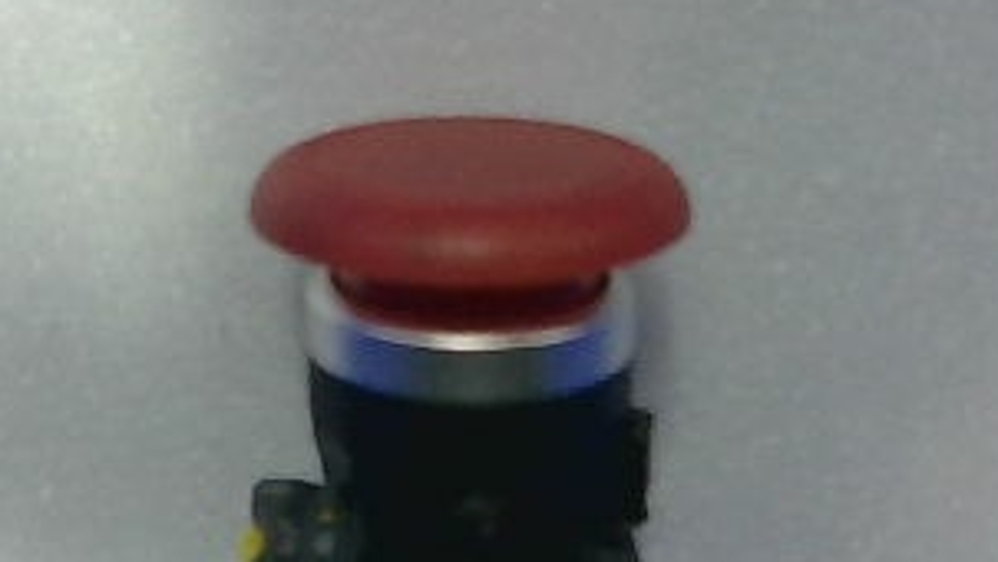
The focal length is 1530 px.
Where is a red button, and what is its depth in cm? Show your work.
Pixel: (447, 219)
Edges: (256, 221), (689, 221)
Size in pixels = 689 − 256 = 433 px
True size ≈ 3.8 cm
Distance from the camera = focal length × true size / size in pixels = 1530 × 3.8 / 433 = 13.4 cm
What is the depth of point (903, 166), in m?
0.157
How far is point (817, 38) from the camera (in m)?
0.155
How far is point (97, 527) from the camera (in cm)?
16.3
